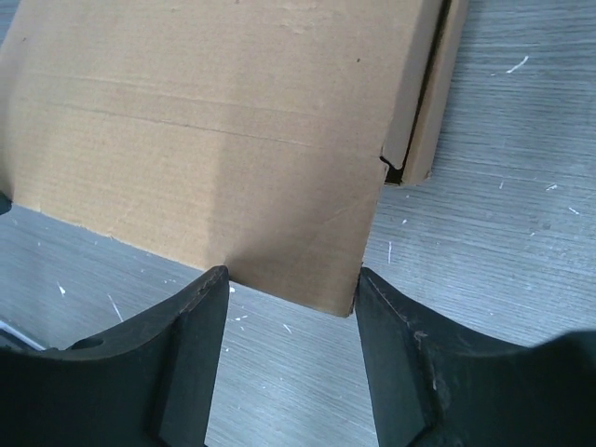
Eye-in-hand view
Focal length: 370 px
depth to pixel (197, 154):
6 in.
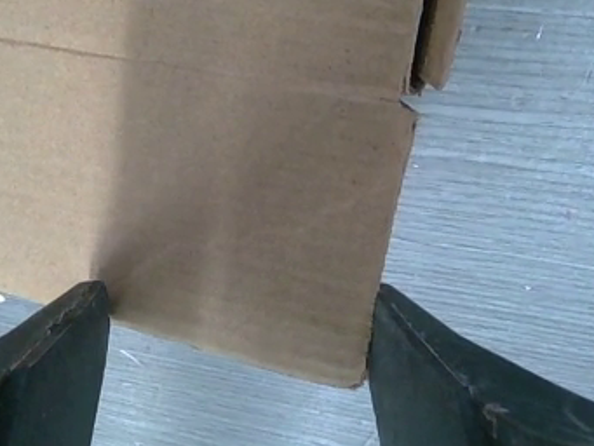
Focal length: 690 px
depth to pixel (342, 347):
5 in.
